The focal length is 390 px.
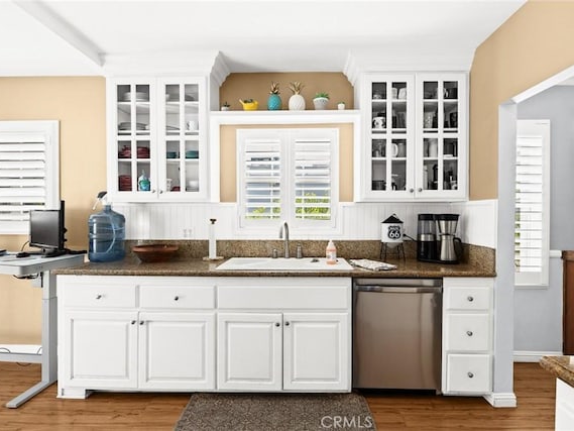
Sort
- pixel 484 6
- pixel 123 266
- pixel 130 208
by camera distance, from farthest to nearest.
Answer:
pixel 130 208 > pixel 123 266 > pixel 484 6

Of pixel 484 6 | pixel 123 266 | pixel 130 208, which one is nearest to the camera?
pixel 484 6

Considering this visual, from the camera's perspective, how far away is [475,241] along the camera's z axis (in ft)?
9.75

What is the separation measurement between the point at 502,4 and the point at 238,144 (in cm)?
210

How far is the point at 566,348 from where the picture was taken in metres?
3.30

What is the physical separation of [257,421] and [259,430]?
0.10 meters

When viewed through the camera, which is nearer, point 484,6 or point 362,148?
point 484,6

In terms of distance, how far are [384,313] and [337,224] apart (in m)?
0.92

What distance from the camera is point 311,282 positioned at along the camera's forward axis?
2683mm

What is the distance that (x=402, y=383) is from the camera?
272 centimetres

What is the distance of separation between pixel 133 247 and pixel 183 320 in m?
0.94

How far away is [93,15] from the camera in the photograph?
8.08 ft

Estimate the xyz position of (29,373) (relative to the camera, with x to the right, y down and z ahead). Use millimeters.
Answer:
(-2098, 1291, 3180)

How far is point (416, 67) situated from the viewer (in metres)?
3.00

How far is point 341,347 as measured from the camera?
106 inches

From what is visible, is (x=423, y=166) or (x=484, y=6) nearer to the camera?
(x=484, y=6)

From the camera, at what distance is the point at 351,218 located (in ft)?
11.0

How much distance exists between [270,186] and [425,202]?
1.28 meters

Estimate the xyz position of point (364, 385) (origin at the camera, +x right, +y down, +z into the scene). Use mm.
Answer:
(539, 1176, 2728)

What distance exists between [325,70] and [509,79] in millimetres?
1409

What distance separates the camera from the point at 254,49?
9.65 ft

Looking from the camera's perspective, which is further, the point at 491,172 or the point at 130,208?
the point at 130,208

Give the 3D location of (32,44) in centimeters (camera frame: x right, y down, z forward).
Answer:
(-182, -122, 280)
